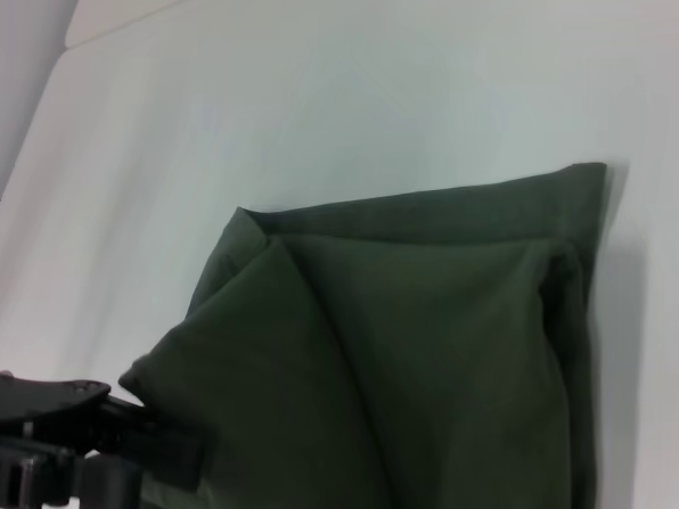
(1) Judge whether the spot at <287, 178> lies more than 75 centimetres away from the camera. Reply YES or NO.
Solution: NO
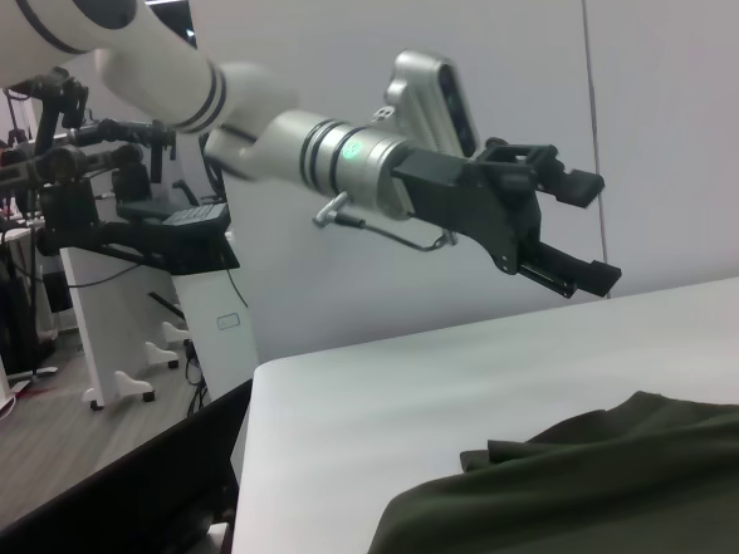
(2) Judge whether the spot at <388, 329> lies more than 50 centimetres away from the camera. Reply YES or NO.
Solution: YES
